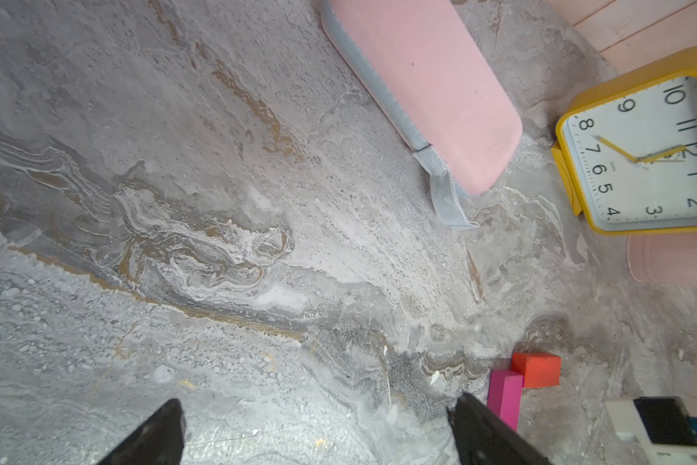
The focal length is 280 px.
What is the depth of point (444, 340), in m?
0.251
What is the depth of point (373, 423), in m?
0.224
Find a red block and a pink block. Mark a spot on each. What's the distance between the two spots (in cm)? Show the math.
Red block: pixel (538, 366), depth ≈ 28.3 cm
Pink block: pixel (505, 380), depth ≈ 26.4 cm
Gap across the image ≈ 4.7 cm
Depth gap = 28.3 − 26.4 = 1.9 cm
Distance = √(gap across the image² + depth gap²) = √(4.7² + 1.9²) = 5.1 cm
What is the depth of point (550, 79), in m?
0.293
